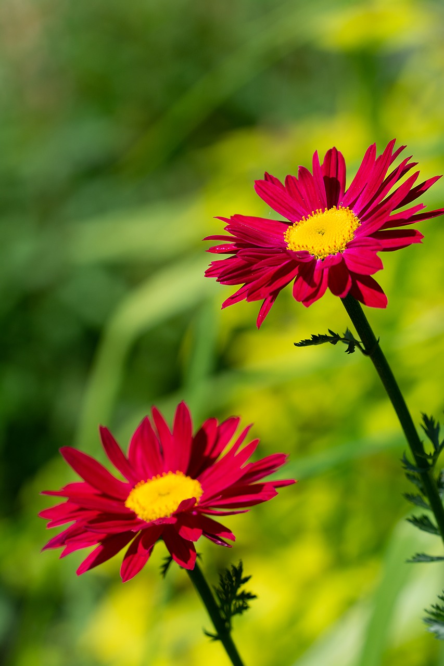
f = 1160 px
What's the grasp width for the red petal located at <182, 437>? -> About 5 mm.
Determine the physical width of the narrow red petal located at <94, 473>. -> The narrow red petal located at <94, 473>: about 6 mm.
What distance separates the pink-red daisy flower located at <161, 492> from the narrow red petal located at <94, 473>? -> ~20 mm
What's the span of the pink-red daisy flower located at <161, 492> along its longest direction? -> It's 64 mm long.
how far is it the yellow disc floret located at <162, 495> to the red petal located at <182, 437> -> Straight line: 23 mm.
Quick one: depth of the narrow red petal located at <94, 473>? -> Around 306 mm.
